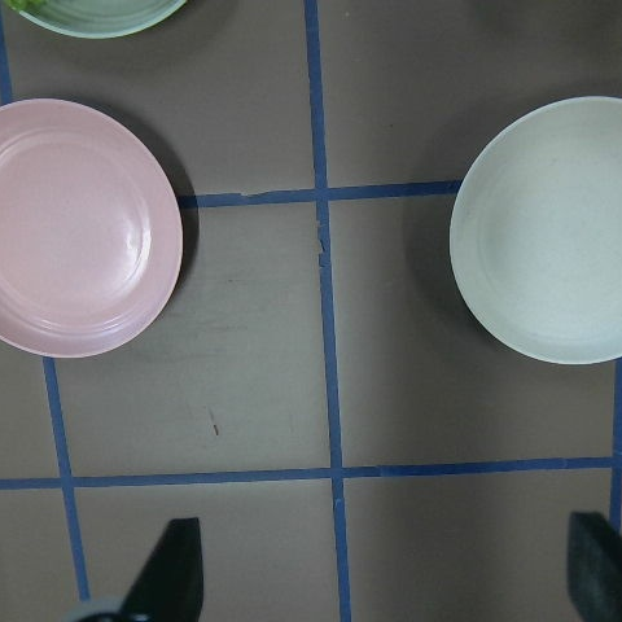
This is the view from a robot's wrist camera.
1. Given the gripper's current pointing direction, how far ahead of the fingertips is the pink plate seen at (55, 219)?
33.2 cm
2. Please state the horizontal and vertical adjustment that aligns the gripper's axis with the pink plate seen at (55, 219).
23.8 cm to the left; 9.6 cm up
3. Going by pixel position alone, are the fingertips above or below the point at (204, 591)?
above
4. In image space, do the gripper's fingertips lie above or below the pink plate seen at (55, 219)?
below
